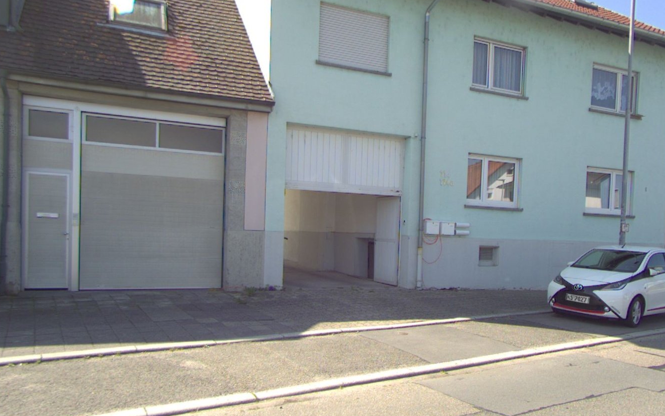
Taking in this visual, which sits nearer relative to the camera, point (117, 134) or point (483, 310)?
point (483, 310)

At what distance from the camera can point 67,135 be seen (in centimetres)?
954

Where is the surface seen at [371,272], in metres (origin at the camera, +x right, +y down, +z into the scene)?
(1.04, 1.68, 13.04)

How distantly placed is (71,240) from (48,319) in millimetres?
3229

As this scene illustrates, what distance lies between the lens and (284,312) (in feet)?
26.8

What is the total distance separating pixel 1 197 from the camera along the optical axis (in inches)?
345

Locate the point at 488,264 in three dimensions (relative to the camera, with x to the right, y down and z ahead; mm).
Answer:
(4119, 1447, 12908)

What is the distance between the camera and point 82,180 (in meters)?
9.65

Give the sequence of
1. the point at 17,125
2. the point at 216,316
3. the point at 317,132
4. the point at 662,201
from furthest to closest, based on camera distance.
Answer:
the point at 662,201
the point at 317,132
the point at 17,125
the point at 216,316

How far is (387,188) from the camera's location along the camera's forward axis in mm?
12142

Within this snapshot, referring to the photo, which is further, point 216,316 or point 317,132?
point 317,132

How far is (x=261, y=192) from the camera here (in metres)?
10.6

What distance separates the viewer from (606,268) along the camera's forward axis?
30.8ft

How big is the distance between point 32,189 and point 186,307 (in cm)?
402

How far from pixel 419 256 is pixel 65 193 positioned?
7.87m

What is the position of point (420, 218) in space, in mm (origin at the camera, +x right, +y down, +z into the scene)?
(2179, 255, 12128)

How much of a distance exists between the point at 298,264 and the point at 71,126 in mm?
7464

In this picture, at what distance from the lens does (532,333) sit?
25.4 ft

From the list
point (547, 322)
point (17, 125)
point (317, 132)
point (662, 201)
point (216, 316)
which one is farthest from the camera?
point (662, 201)

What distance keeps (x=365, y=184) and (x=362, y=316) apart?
4.37 m

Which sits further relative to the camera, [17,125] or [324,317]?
[17,125]

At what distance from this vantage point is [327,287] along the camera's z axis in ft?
34.7

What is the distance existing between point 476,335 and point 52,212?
26.4ft
